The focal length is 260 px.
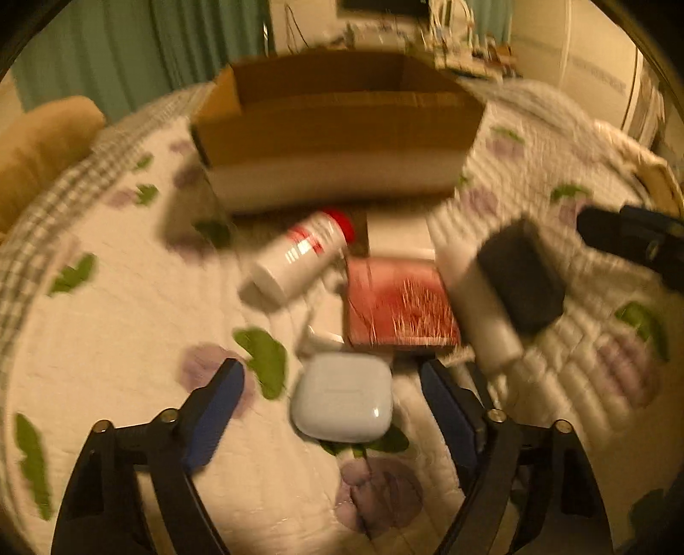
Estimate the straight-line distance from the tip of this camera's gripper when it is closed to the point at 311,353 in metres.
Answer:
0.024

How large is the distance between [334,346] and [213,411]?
0.079 meters

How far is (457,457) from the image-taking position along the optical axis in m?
0.069

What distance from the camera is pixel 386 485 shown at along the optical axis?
98mm

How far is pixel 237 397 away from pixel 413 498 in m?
0.096

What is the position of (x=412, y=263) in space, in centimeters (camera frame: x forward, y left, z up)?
(18.1, -5.7, 2.1)

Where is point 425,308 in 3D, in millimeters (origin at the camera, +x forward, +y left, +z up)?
(153, -57, -10)

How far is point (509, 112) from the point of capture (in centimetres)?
24.2

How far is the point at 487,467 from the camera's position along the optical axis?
0.049 m

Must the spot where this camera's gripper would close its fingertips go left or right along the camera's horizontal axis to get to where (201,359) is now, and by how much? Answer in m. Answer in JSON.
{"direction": "left", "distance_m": 0.070}

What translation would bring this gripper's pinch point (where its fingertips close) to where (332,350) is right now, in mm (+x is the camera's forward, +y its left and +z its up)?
(15, -1, 2)

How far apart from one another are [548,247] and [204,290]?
0.775 feet

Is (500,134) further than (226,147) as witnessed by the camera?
Yes

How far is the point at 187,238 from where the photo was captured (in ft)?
0.629

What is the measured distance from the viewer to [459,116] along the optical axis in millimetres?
144

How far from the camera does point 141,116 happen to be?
0.381 meters

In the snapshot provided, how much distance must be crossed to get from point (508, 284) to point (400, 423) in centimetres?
10.9

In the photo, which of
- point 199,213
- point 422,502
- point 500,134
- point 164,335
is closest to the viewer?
point 422,502

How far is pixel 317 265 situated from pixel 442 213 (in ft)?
0.459

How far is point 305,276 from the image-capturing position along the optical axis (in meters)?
0.169

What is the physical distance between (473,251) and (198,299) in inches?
7.61

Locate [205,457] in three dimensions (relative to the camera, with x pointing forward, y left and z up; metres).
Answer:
(0.066, 0.041, -0.054)

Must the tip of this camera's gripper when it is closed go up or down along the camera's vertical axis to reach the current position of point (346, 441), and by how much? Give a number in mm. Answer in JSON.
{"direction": "down", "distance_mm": 38}

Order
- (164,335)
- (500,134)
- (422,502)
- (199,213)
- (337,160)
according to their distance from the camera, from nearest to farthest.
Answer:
(422,502), (164,335), (337,160), (199,213), (500,134)

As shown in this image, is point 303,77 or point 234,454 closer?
point 234,454

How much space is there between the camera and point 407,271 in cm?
17.5
